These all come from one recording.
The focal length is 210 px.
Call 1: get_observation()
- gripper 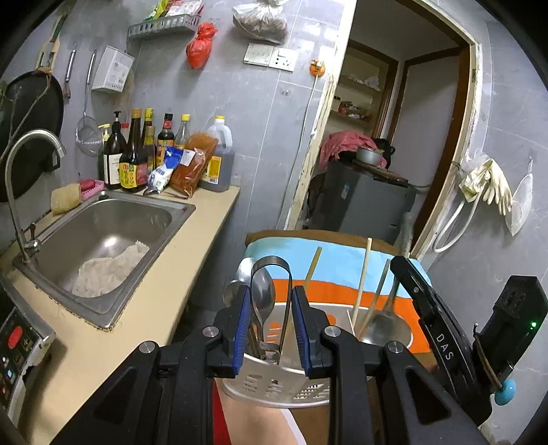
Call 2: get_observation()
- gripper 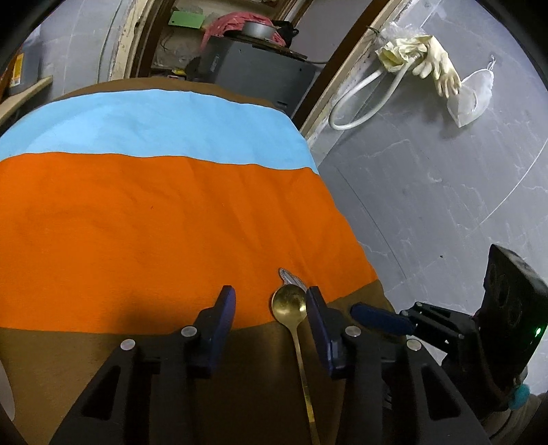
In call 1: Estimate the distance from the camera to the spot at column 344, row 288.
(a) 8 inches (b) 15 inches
b
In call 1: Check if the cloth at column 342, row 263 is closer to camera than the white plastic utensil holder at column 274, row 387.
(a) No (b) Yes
a
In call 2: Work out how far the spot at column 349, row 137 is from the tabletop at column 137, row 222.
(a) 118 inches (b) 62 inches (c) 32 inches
c
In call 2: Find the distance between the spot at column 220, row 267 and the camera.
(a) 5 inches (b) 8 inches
a
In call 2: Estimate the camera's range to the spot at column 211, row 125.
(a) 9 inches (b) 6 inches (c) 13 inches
a
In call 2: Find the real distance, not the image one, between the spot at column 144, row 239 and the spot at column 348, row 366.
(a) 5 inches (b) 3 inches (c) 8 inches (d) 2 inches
a
